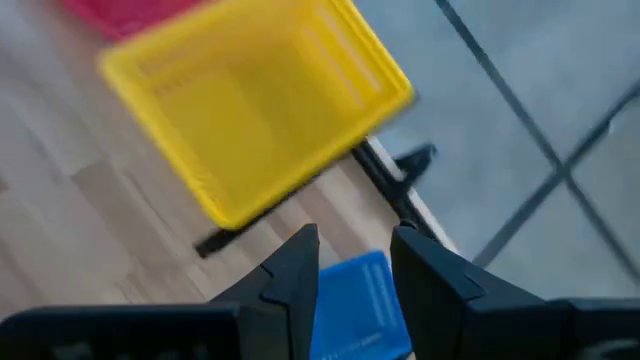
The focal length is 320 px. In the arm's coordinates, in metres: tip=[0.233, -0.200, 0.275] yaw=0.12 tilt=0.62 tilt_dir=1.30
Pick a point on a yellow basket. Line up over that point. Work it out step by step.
Yellow basket: at (251, 111)
Spot straight below the gripper: (268, 245)
Error right in the image ≈ -0.031 m
Error up in the image ≈ 0.101 m
Image right, in the arm's axes = (cos(yaw), sin(yaw)) = (cos(0.12), sin(0.12)) = (0.993, 0.120)
Image up, in the arm's axes = (-sin(yaw), cos(yaw)) = (-0.120, 0.993)
Move = error right · image right + error up · image up = -0.031 · (0.993, 0.120) + 0.101 · (-0.120, 0.993) = (-0.043, 0.097) m
New position = tip + move = (0.233, -0.200) + (-0.043, 0.097) = (0.190, -0.103) m
Length of the move = √((-0.043)² + 0.097²) = 0.106 m
Already lined up (within 0.02 m)? 0.106 ≥ 0.02, so no
